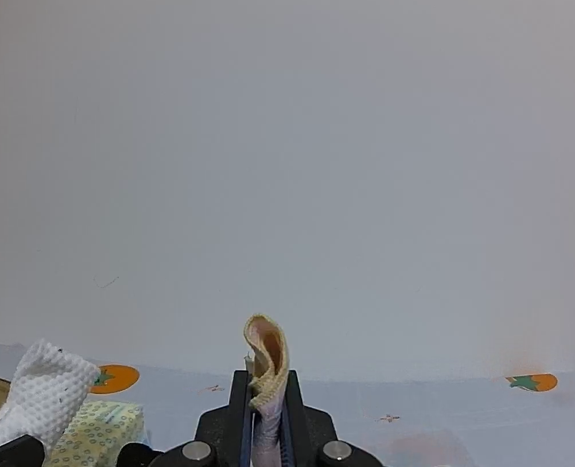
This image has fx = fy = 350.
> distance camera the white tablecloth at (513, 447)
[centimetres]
23.4 cm
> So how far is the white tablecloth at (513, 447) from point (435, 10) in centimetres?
50.4 cm
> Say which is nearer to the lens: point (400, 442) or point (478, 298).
point (400, 442)
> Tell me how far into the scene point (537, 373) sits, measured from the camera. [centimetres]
37.2 cm
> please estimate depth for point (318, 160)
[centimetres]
38.9 cm
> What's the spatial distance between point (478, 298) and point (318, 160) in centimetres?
24.7 cm
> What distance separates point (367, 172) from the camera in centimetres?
38.6 cm
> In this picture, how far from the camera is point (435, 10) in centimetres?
37.4 cm
